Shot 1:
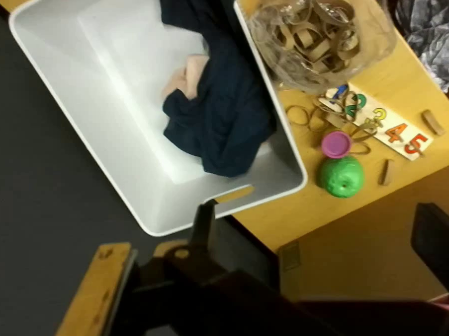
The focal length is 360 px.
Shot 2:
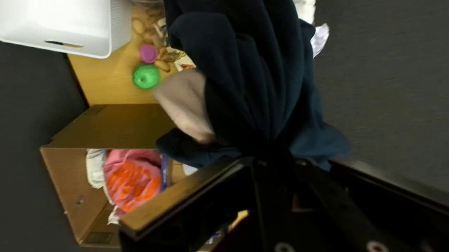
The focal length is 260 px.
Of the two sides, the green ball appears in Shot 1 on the right.
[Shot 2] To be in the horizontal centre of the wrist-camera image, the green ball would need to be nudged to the right.
